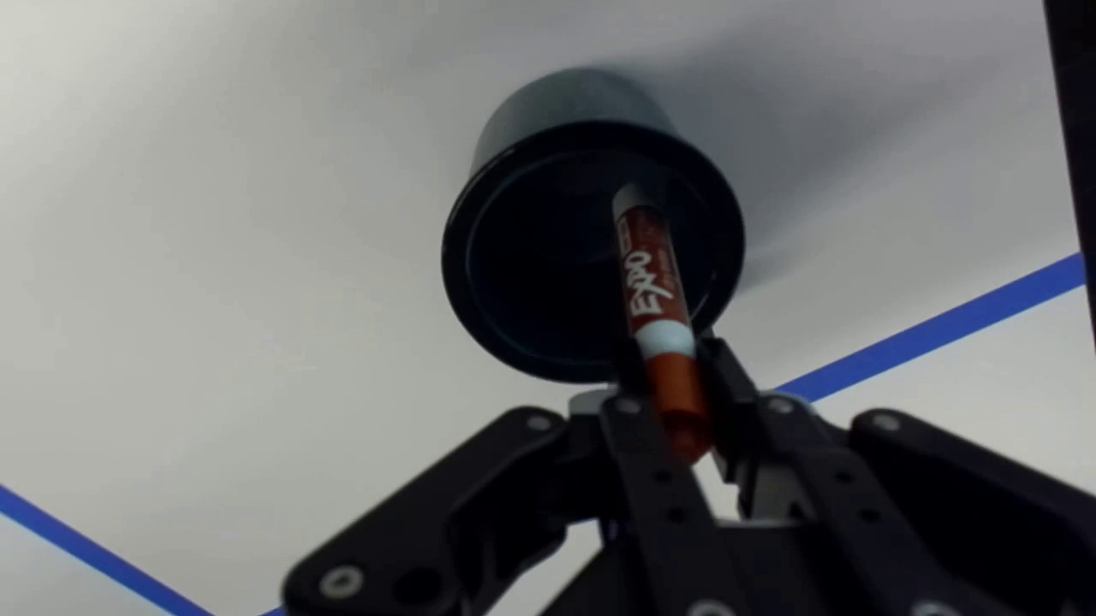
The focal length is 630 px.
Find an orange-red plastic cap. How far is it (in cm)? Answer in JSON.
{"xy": [676, 382], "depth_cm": 15.4}
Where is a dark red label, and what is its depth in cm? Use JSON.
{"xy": [653, 266], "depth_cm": 19.5}
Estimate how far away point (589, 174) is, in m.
0.281
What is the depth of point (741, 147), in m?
0.288
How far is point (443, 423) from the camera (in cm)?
37.7
